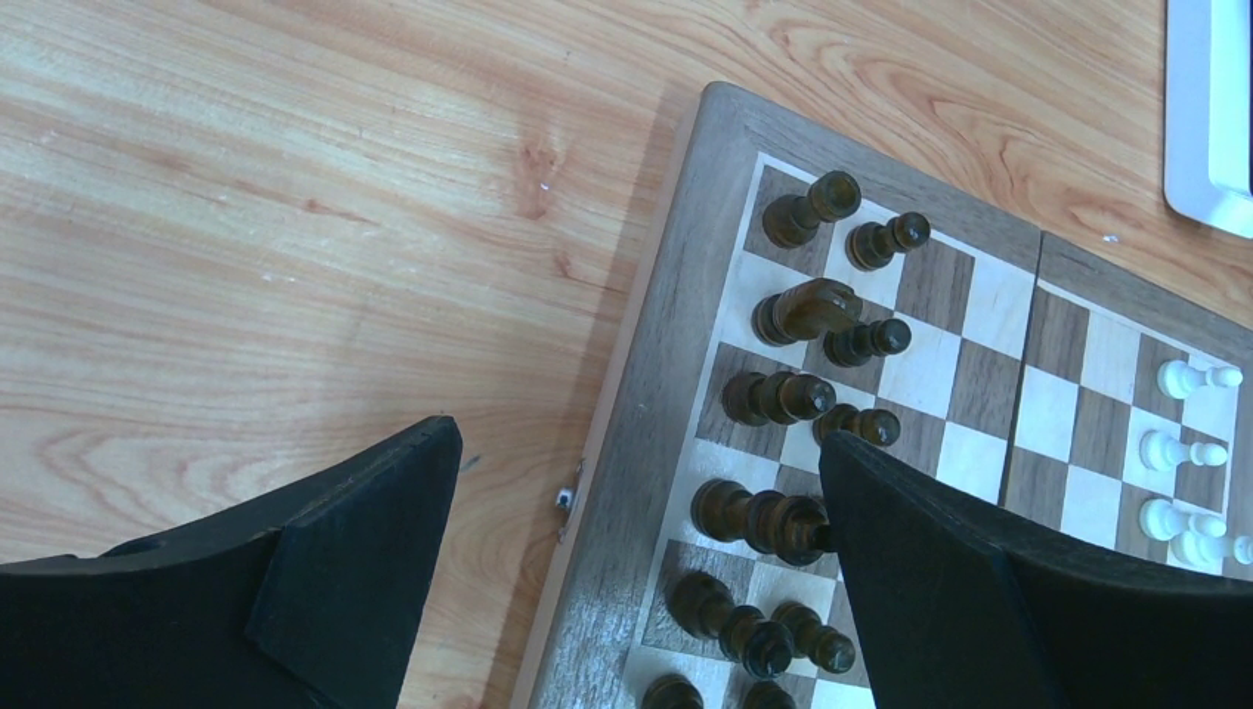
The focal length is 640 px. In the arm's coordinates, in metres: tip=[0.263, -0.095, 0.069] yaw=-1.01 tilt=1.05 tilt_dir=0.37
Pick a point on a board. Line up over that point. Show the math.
Board: at (964, 288)
Where the gripper would land: (591, 442)
Gap right in the picture ≈ 0.132 m
Gap up in the picture ≈ 0.058 m
Picture right, in the arm's axes = (cos(yaw), sin(yaw)) = (cos(-1.01), sin(-1.01)) = (0.532, -0.847)
Picture up, in the arm's axes = (-sin(yaw), cos(yaw)) = (0.847, 0.532)
Move = gap right × picture right + gap up × picture up = 0.132 × (0.532, -0.847) + 0.058 × (0.847, 0.532) = (0.119, -0.081) m
Goal = tip + move = (0.263, -0.095) + (0.119, -0.081) = (0.382, -0.176) m
Length of the move = √(0.119² + (-0.081)²) = 0.144 m
Already lined up (within 0.02 m)? 0.144 ≥ 0.02, so no
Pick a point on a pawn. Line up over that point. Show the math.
Pawn: at (876, 240)
Where the gripper would land: (591, 442)
Gap right in the picture ≈ 0.085 m
Gap up in the picture ≈ 0.065 m
Picture right, in the arm's axes = (cos(yaw), sin(yaw)) = (cos(-1.01), sin(-1.01)) = (0.532, -0.847)
Picture up, in the arm's axes = (-sin(yaw), cos(yaw)) = (0.847, 0.532)
Move = gap right × picture right + gap up × picture up = 0.085 × (0.532, -0.847) + 0.065 × (0.847, 0.532) = (0.100, -0.037) m
Goal = tip + move = (0.263, -0.095) + (0.100, -0.037) = (0.363, -0.132) m
Length of the move = √(0.100² + (-0.037)²) = 0.107 m
Already lined up (within 0.02 m)? 0.107 ≥ 0.02, so no
